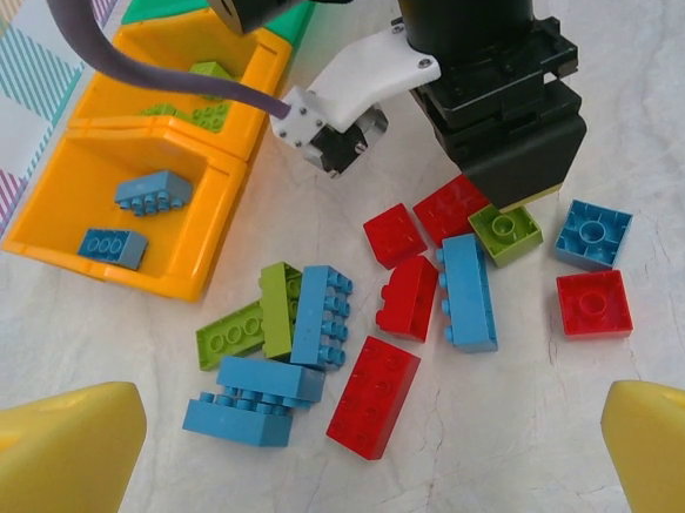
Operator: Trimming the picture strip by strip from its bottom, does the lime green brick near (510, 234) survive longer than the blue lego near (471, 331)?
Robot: Yes.
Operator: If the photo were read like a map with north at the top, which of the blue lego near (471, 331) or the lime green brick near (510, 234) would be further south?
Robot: The blue lego.
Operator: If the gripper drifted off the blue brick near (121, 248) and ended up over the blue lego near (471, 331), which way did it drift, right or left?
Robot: Right.
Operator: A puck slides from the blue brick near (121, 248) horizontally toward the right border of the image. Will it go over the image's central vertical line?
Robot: Yes.
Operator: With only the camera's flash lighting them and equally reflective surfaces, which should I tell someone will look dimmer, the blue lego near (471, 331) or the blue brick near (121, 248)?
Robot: The blue brick.
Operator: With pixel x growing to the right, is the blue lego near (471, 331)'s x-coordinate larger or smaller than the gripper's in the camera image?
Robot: Larger.
